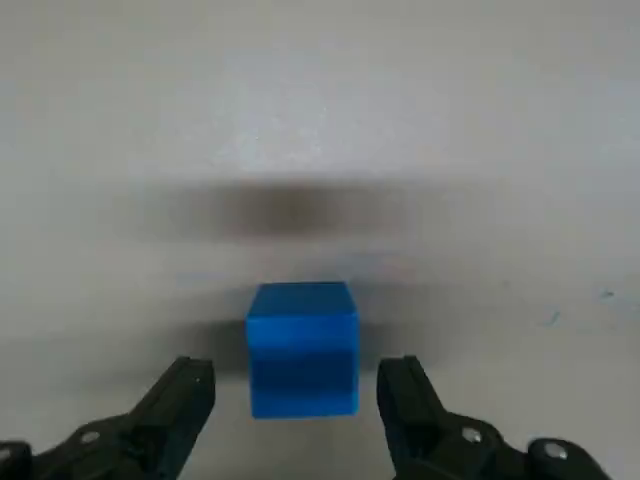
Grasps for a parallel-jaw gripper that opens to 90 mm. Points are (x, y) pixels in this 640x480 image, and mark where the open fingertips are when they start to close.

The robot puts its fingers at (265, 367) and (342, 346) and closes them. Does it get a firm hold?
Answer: No

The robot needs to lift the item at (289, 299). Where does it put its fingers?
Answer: [[234, 341], [370, 336]]

